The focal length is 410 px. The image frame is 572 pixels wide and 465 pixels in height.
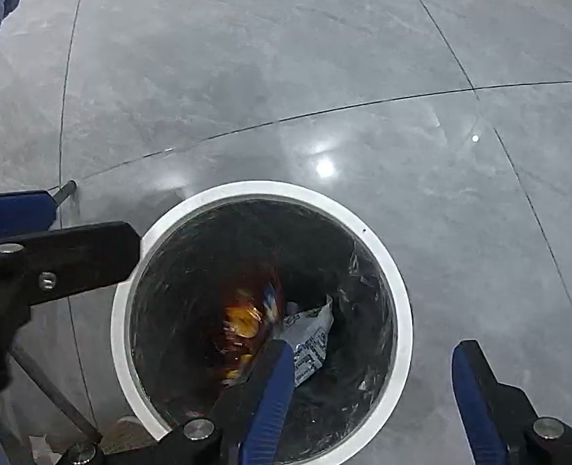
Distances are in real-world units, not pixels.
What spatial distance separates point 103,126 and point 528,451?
2.484ft

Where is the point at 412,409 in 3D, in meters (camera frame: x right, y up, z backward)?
(0.171, -0.252, -0.526)

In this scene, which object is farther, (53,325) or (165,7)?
(165,7)

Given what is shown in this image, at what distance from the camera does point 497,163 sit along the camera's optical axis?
0.657 metres

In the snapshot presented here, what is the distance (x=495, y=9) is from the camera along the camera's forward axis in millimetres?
801

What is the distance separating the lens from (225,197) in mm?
344

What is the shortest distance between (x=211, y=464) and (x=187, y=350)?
372mm

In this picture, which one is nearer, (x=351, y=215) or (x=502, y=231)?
(x=351, y=215)

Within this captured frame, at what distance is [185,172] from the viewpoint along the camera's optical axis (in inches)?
25.32

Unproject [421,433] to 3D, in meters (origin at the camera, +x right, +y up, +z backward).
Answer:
(0.182, -0.288, -0.514)

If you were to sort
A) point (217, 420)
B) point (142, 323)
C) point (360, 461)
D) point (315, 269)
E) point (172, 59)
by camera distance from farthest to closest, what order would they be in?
point (172, 59), point (360, 461), point (315, 269), point (142, 323), point (217, 420)

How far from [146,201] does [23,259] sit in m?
0.561

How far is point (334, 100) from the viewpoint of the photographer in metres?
0.691

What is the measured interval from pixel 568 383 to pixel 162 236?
0.641m

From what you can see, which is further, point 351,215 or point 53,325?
point 53,325

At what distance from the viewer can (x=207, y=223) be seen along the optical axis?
0.358m

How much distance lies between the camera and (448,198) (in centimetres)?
63.3

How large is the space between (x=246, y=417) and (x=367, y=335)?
0.982ft

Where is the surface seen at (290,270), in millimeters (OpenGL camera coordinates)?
(5, -41, -447)

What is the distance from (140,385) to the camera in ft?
0.983

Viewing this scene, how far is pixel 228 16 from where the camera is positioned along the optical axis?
0.763m

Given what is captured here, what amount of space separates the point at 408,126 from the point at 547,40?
0.514 meters

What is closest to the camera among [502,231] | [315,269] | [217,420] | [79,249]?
[217,420]
